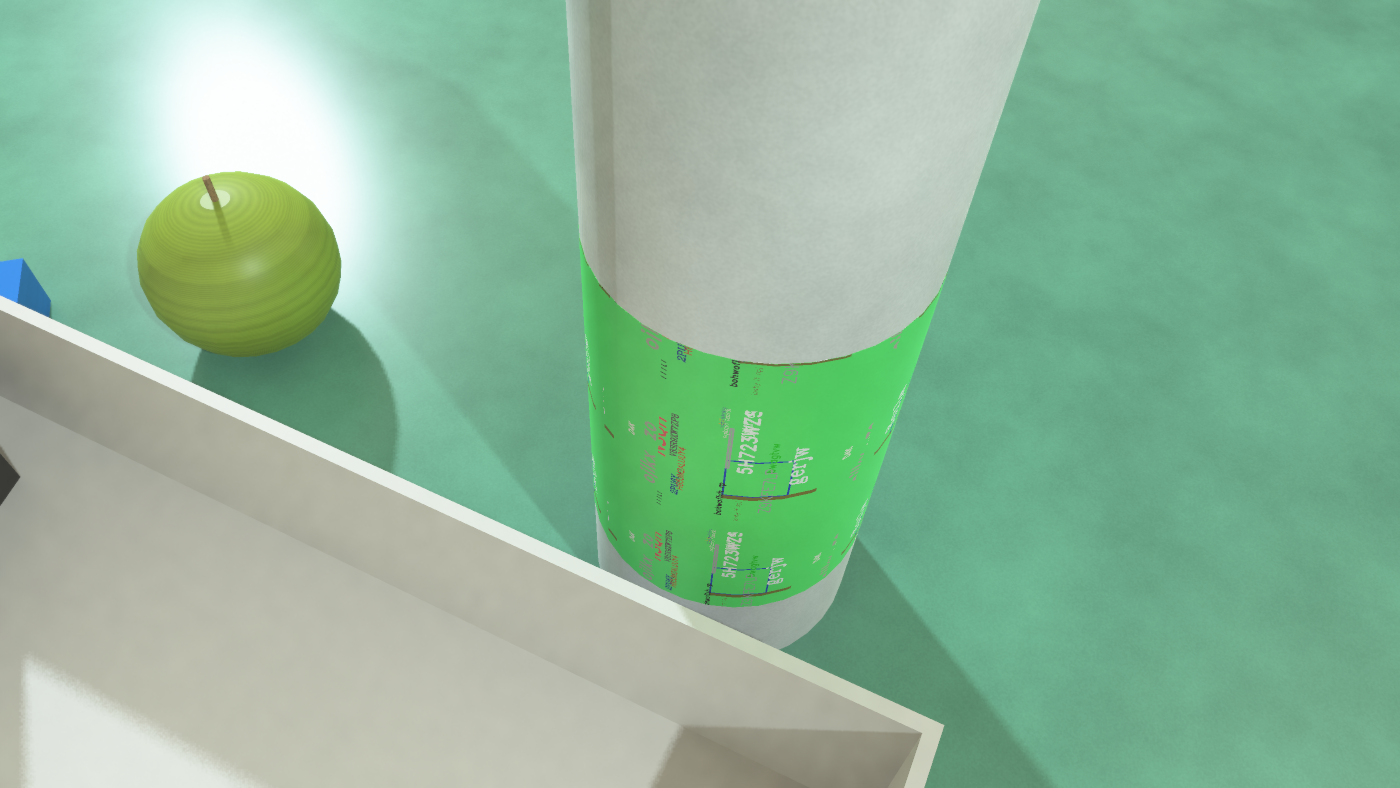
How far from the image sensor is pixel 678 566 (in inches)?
11.55

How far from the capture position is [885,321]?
0.215m

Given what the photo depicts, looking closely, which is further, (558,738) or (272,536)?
(272,536)

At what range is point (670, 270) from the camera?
0.663ft

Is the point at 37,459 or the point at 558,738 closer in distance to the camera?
the point at 558,738

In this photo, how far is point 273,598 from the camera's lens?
340 millimetres

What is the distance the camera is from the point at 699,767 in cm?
31.4

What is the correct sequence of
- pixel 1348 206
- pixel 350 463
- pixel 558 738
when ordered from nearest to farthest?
1. pixel 350 463
2. pixel 558 738
3. pixel 1348 206

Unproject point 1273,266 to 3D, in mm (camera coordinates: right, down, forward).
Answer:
(262, -58, 467)

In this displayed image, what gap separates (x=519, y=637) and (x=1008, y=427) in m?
0.205

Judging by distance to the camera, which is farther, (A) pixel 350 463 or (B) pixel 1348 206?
(B) pixel 1348 206

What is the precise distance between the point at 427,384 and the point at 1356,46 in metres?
0.548

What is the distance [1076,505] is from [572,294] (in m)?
0.219

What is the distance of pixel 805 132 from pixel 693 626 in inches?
5.60

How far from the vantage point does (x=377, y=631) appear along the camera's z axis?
0.335 m

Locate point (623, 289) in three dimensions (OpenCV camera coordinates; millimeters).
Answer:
(-16, -22, 218)

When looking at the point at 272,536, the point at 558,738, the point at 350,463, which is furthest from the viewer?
the point at 272,536

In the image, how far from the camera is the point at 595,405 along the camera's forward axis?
27.2cm

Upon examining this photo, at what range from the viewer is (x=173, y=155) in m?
0.475

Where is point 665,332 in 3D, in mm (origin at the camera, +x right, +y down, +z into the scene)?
(-7, -13, 217)

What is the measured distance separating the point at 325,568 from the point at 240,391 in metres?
0.091

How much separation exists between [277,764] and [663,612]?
0.446 ft

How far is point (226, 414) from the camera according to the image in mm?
298
